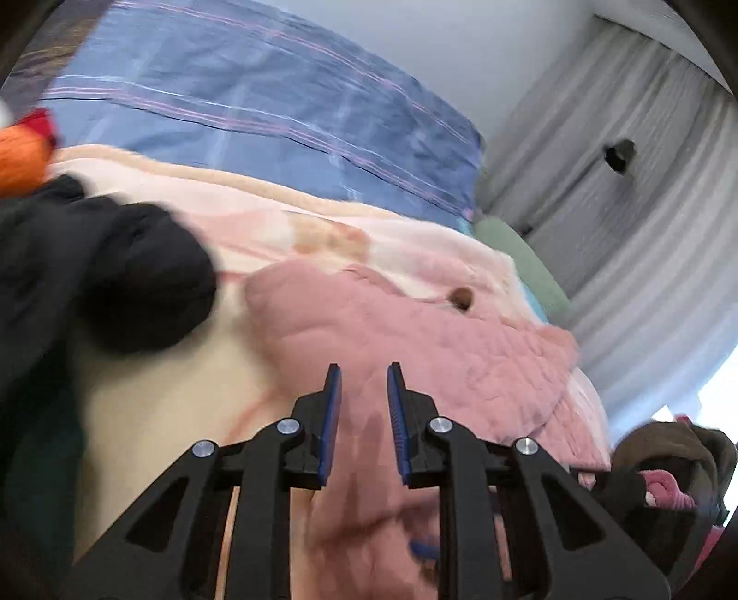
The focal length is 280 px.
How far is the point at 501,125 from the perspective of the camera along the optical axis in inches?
50.67

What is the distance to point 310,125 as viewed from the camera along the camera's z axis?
0.674m

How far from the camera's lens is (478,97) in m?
1.068

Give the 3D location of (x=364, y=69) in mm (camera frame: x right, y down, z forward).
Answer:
(-5, -772, 713)

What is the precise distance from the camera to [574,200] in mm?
1025

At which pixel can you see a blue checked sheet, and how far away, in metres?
(258, 115), 0.589 metres

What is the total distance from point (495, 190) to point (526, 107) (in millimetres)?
588

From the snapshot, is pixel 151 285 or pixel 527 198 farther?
pixel 527 198

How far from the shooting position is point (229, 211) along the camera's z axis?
0.362 meters

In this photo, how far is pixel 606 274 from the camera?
933mm

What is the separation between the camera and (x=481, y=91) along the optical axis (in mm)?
1043

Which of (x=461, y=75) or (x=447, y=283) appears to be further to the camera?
(x=461, y=75)

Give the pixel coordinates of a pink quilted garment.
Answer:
(415,341)

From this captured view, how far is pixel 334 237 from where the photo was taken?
40.7 cm

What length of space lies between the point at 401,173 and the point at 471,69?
0.728 metres

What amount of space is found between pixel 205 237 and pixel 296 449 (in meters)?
0.319

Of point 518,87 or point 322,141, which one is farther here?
point 518,87

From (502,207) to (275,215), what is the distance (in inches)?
52.92

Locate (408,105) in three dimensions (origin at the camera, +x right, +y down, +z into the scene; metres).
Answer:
(0.153, -0.712, 0.843)
